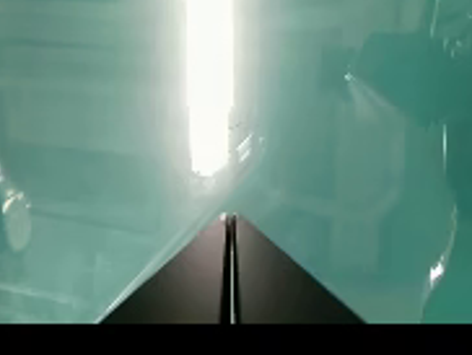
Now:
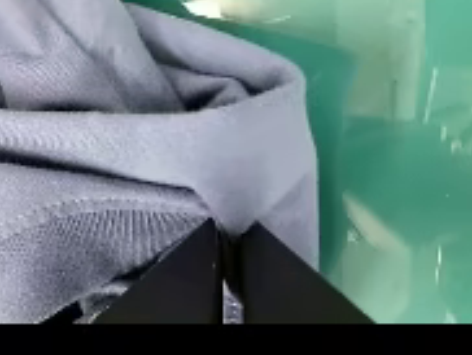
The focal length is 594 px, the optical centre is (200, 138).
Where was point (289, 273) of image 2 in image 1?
on the gripper
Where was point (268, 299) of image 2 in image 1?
on the gripper
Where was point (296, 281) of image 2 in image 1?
on the gripper
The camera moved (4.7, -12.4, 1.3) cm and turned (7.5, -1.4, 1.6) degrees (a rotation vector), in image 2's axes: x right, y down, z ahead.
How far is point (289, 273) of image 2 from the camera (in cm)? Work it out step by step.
In image 1: it moves with the camera, so can't triangulate
Depth by eye ≈ 12.1 cm
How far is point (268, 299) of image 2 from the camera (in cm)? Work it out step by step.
In image 1: it moves with the camera, so can't triangulate
Depth by eye ≈ 11.4 cm
